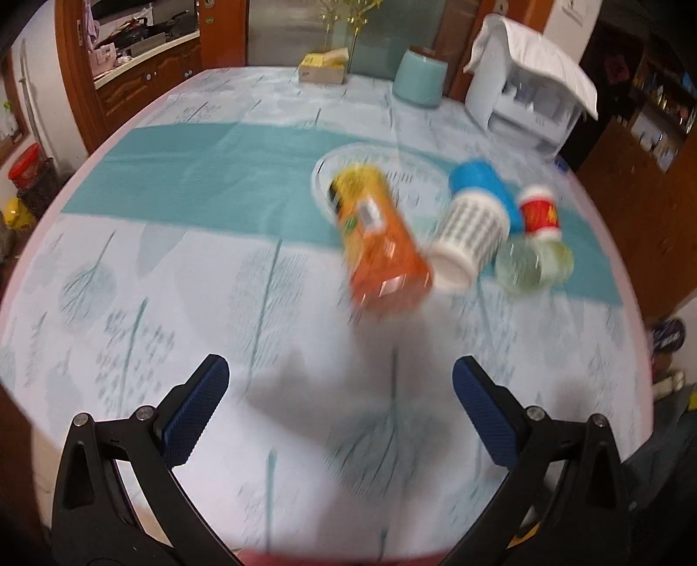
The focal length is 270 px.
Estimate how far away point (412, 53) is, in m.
0.441
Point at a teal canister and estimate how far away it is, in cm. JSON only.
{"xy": [421, 76], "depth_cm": 46.9}
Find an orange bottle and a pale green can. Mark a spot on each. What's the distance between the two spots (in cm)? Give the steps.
Orange bottle: pixel (379, 240), depth ≈ 20.7 cm
Pale green can: pixel (534, 268), depth ≈ 22.3 cm
Gap across the image ≈ 16.8 cm
Depth gap = 22.3 − 20.7 = 1.6 cm
Total distance = √(gap across the image² + depth gap²) = √(16.8² + 1.6²) = 16.9 cm
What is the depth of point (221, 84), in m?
0.494
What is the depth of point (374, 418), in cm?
18.8
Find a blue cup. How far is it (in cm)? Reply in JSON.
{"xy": [484, 185], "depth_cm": 28.6}
